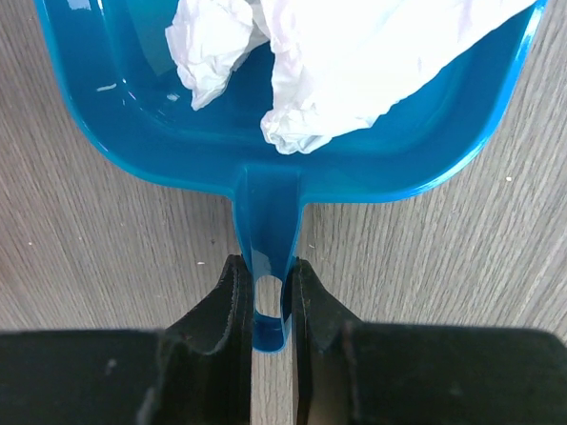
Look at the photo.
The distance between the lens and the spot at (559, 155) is 12 centimetres.
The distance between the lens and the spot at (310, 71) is 8 centimetres.
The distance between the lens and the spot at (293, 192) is 11 centimetres.
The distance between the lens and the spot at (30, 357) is 3 centimetres.
